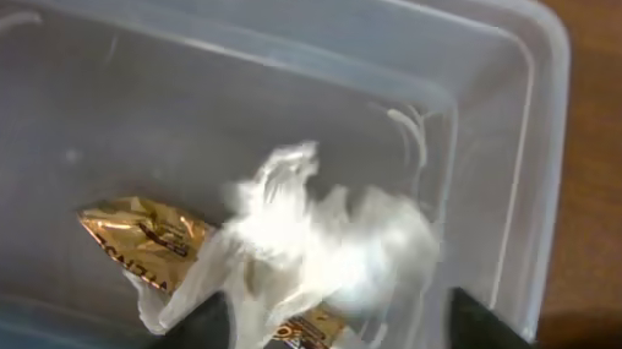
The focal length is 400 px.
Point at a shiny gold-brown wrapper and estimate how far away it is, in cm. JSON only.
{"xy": [149, 235], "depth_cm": 20.1}
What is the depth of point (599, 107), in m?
0.256
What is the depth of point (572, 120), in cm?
25.3
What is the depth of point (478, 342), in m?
0.075
